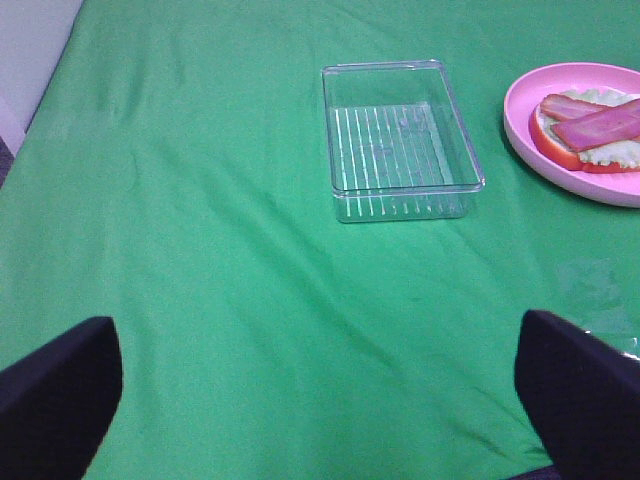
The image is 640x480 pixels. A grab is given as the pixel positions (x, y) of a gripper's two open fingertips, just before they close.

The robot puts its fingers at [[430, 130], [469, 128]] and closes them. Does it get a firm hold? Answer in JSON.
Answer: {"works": true}

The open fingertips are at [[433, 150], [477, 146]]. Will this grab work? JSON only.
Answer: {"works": true}

